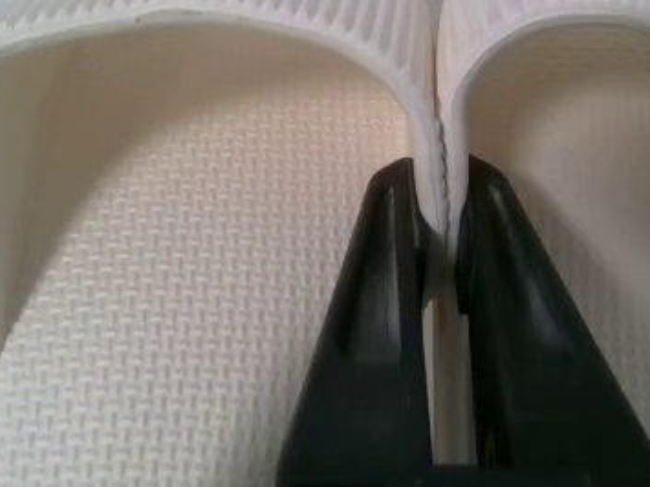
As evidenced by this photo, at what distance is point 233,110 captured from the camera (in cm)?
21.3

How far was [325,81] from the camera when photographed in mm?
206

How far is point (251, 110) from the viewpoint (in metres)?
0.213

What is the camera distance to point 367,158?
0.205m

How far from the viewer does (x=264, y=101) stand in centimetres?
21.2

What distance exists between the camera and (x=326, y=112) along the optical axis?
210 mm

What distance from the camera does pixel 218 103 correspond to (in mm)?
212

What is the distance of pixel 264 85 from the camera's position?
210 millimetres
